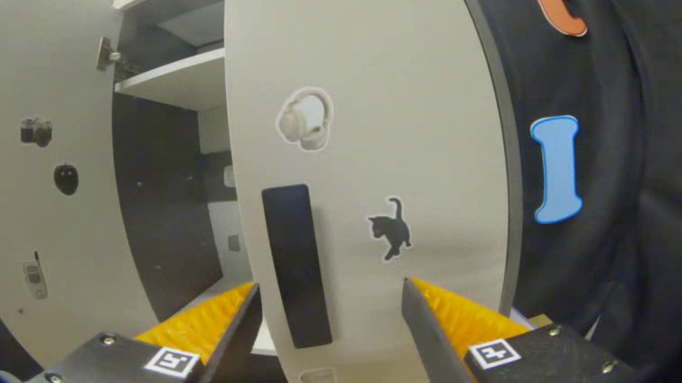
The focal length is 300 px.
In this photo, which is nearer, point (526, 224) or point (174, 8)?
point (174, 8)

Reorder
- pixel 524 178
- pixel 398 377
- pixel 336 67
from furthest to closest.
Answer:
pixel 524 178
pixel 398 377
pixel 336 67

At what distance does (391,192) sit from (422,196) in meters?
0.031

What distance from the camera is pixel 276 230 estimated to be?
242 mm

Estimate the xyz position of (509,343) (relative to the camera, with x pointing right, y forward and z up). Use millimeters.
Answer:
(57, 73, -60)

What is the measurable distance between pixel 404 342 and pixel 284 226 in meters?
0.216

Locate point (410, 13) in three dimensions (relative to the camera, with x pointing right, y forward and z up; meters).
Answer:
(0.079, 0.247, 0.213)

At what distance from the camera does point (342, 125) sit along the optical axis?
0.263m

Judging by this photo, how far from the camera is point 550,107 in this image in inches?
22.02

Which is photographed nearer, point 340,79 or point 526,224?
point 340,79

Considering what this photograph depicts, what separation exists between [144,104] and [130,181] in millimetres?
165

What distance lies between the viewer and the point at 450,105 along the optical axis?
0.261 m

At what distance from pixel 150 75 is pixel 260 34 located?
0.714 ft

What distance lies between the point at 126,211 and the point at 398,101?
420 mm

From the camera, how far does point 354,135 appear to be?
0.265 metres

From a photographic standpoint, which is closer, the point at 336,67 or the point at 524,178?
the point at 336,67

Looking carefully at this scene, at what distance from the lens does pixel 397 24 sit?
0.249 metres

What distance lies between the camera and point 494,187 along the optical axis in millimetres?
273

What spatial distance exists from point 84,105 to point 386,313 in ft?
1.593

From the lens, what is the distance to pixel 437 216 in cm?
27.5

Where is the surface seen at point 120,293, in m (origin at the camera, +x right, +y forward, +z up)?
(-0.309, 0.297, -0.177)

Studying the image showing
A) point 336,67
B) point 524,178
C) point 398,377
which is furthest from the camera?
point 524,178

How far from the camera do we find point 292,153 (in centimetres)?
26.5
